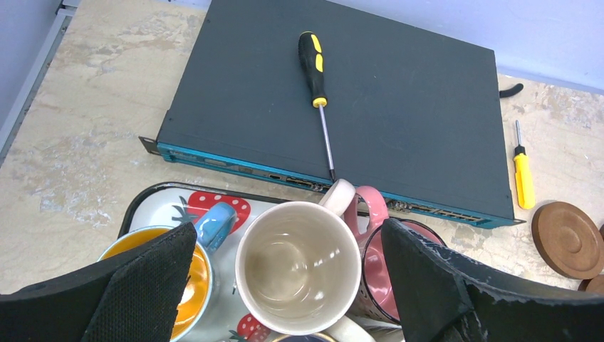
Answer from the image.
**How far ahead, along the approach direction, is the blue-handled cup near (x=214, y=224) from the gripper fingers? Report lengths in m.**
0.059 metres

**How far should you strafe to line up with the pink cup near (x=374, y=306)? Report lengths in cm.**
right: 6.0 centimetres

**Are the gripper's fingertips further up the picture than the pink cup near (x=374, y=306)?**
yes

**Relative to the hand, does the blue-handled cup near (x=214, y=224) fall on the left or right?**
left

